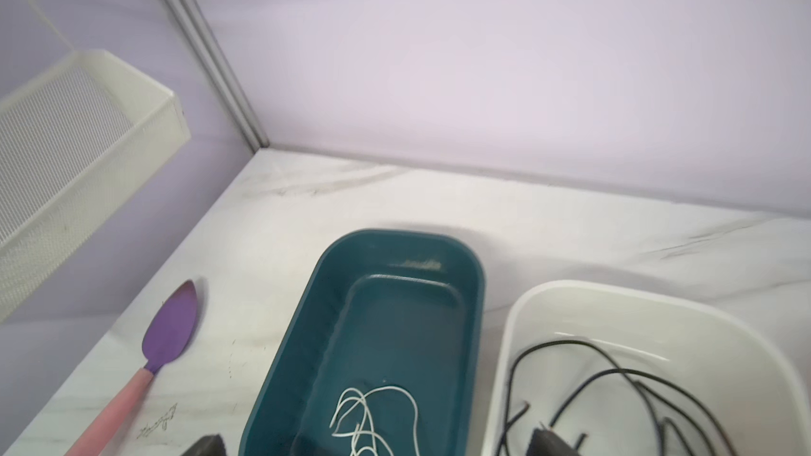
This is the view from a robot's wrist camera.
Prompt: Taking the purple trowel at (167, 336) as zero, is the gripper's sideways error toward the camera's right or left?
Response: right

Prompt: Turning the image 90 degrees counterclockwise, in which half would the smooth white plastic tub at (670, 337) land, top or bottom?
Response: top

